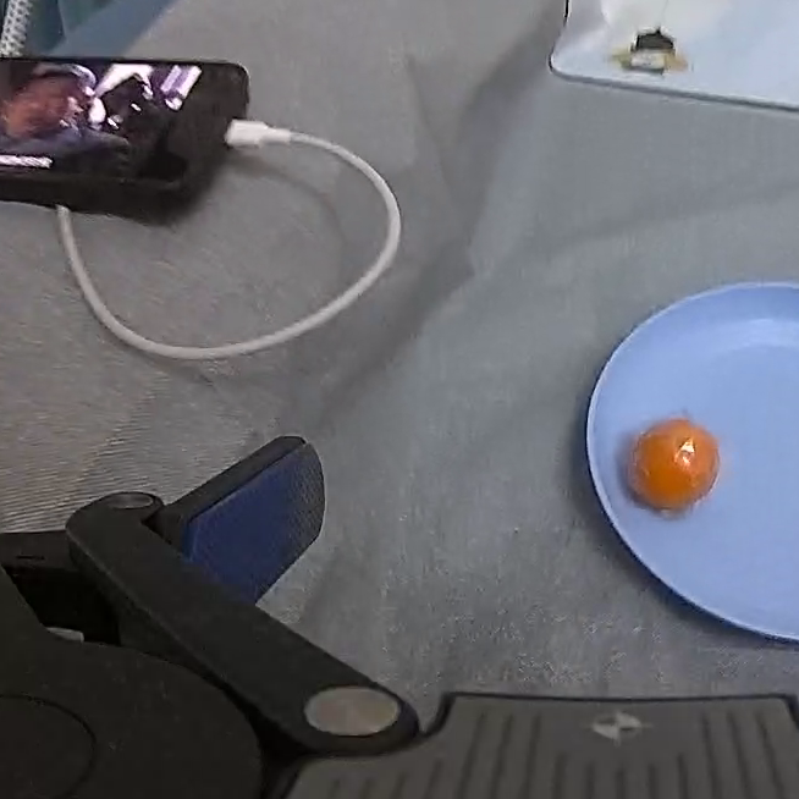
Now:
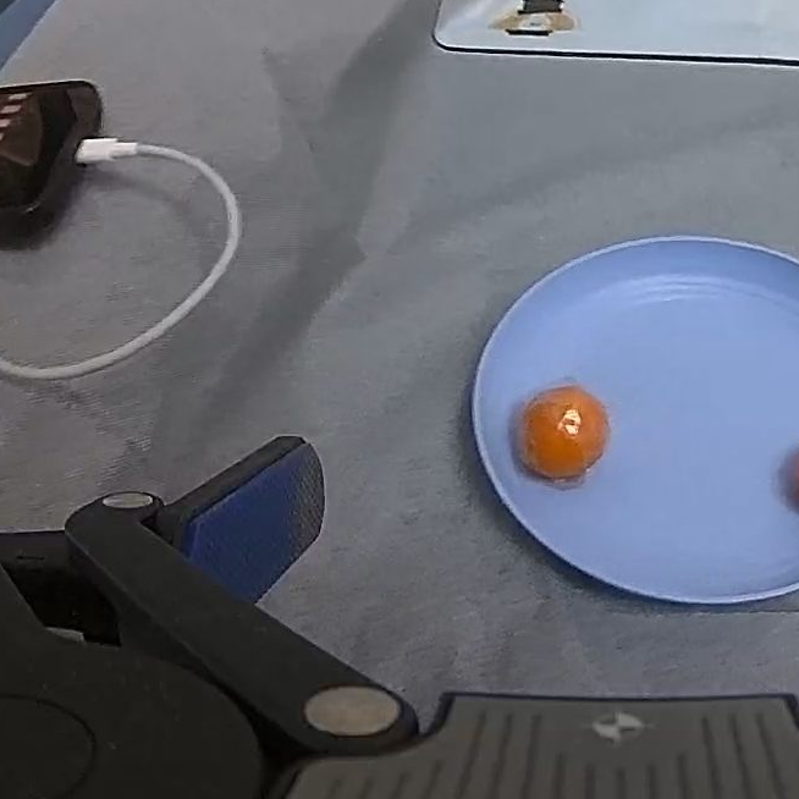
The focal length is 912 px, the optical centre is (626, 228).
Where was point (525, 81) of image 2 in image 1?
[637, 116]
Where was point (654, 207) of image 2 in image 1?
[762, 252]
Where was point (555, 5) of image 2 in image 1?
[668, 44]
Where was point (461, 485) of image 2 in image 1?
[565, 507]
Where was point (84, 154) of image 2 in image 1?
[233, 136]
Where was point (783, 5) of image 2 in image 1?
out of view
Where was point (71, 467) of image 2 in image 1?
[194, 452]
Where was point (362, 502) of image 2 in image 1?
[462, 516]
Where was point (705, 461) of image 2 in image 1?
out of view
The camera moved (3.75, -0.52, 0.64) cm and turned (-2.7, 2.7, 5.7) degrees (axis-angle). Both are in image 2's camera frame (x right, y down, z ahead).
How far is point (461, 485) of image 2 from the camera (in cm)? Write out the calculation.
Same point in image 1: (565, 507)
Lens distortion: too large to triangulate
Depth by eye ~ 37.5 cm
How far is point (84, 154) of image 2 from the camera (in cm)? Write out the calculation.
Same point in image 1: (233, 136)
Lens distortion: too large to triangulate
Depth by eye ~ 27.9 cm
